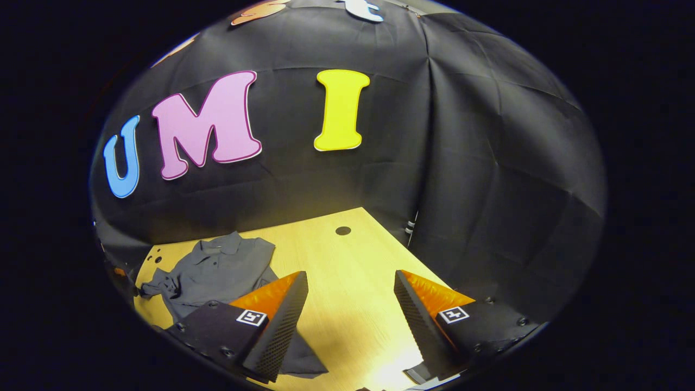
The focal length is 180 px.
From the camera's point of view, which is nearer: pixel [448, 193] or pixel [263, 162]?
Pixel [263, 162] is closest.
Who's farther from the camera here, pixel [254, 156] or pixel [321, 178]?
Pixel [321, 178].
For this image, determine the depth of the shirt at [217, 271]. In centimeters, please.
39.6 centimetres, roughly.
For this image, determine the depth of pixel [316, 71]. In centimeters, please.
37.5 centimetres from the camera.
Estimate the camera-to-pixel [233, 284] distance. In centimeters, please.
I'd say 34.0 centimetres.
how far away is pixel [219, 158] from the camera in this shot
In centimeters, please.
Around 40.2 centimetres.
